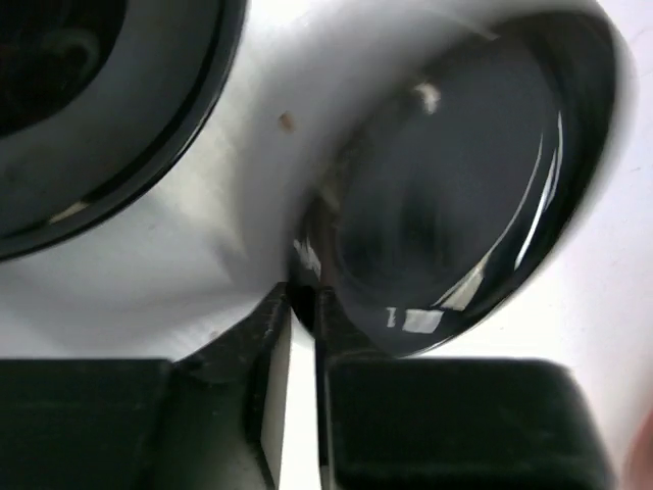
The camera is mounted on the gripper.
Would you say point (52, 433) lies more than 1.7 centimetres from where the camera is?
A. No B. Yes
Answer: B
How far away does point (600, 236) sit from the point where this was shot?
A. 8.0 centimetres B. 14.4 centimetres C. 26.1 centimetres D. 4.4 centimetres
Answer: C
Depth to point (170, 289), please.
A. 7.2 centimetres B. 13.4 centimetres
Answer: B
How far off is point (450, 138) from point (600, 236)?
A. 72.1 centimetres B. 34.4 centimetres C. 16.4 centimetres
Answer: C
